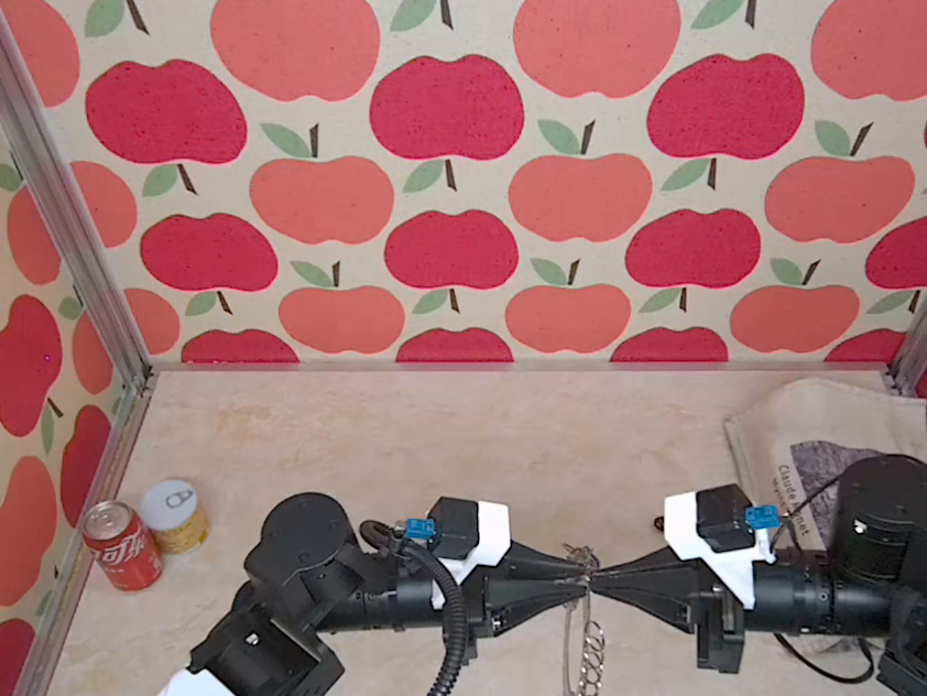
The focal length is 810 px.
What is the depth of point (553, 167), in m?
1.04
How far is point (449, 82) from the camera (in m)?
0.96
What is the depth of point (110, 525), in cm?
92.9
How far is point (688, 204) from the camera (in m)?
1.08
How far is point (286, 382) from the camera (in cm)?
122.9
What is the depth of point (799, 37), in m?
0.92
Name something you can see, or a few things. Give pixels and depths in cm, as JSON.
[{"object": "yellow can white lid", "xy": [172, 509], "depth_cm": 101.2}, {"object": "red soda can", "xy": [128, 552], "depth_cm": 93.1}]
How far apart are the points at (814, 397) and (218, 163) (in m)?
0.84
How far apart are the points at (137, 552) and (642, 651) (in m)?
0.60
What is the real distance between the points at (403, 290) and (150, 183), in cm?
36.2
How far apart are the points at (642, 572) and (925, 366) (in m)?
0.92
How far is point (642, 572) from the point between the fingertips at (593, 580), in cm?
3.8
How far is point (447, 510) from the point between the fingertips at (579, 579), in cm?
10.9
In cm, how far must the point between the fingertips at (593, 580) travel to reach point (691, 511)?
12.1
